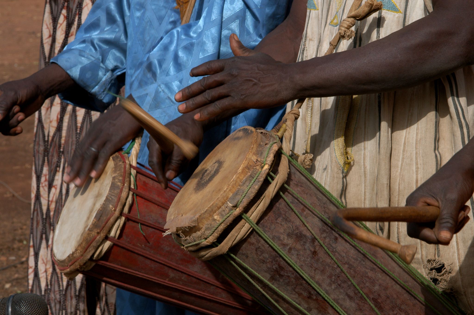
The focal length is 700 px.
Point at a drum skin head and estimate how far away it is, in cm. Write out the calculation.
Position in the image: (90, 214)
Opposite edges: (58, 267), (125, 158)
Size in the image = sqrt((125 - 58)**2 + (267 - 158)**2) = 128 px
Actual size ~ 24.3 cm
Depth = focal length * actual size / size in the image = 700 * 24.3 / 128 = 132.9 cm
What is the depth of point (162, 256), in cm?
133.3
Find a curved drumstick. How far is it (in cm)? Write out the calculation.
Position in the image: (384, 216)
Opposite edges: (332, 223), (434, 220)
Size in the image = sqrt((434 - 332)**2 + (223 - 220)**2) = 102 px
Actual size ~ 14.3 cm
Depth = focal length * actual size / size in the image = 700 * 14.3 / 102 = 98.1 cm
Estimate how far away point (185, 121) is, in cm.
136.4
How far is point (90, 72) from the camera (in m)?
1.670
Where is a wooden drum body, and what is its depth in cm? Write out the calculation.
Position in the image: (137, 247)
Opposite edges: (70, 196), (260, 312)
Size in the image = sqrt((260 - 70)**2 + (312 - 196)**2) = 223 px
Actual size ~ 42.7 cm
Depth = focal length * actual size / size in the image = 700 * 42.7 / 223 = 134.0 cm
